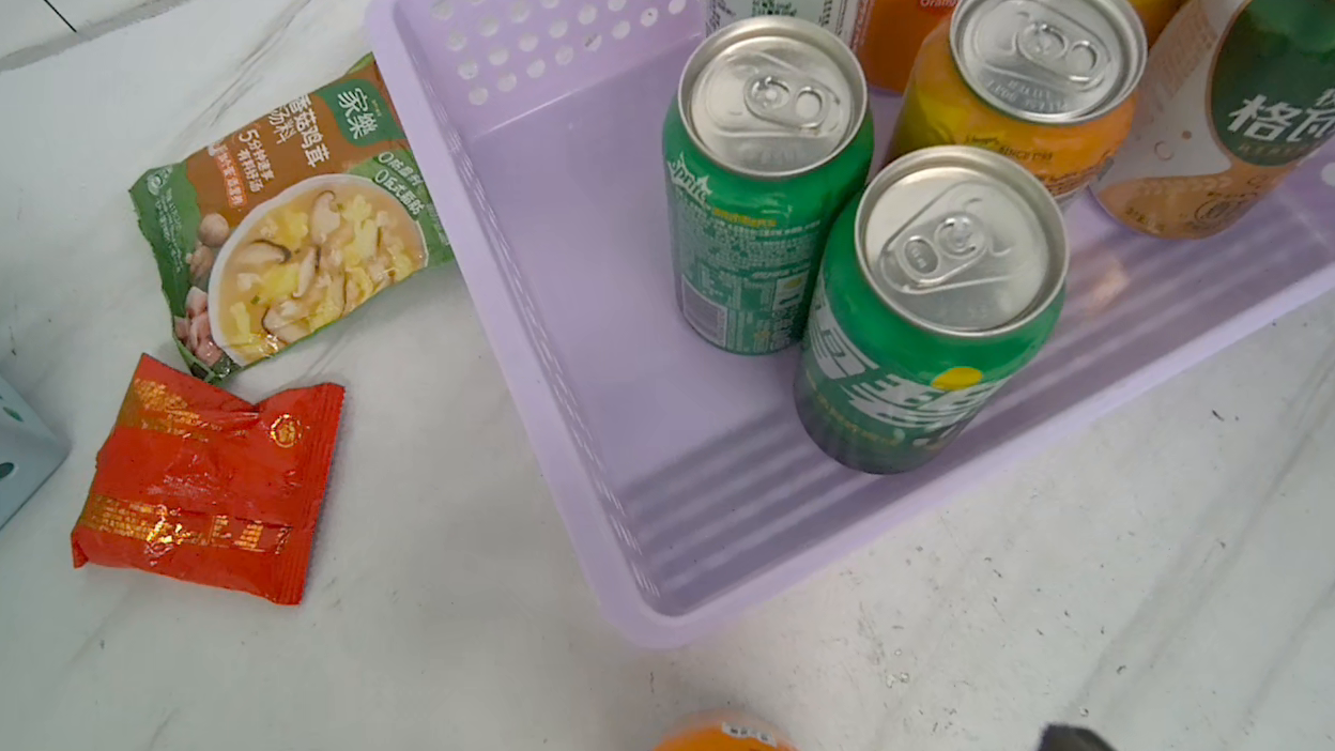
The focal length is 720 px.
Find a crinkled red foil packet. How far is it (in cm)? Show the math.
Pixel: (212, 470)
Opposite edges: (97, 455), (324, 497)
Apparent span = √((324 − 97)² + (497 − 455)²) = 231 px
Actual span ≈ 8.9 cm
Distance from the camera = focal length × actual span / apparent span = 720 × 8.9 / 231 = 27.7 cm
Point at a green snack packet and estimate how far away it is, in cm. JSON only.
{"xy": [291, 220], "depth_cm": 32.7}
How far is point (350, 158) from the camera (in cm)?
32.9
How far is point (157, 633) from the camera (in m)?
0.283
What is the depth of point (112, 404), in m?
0.316
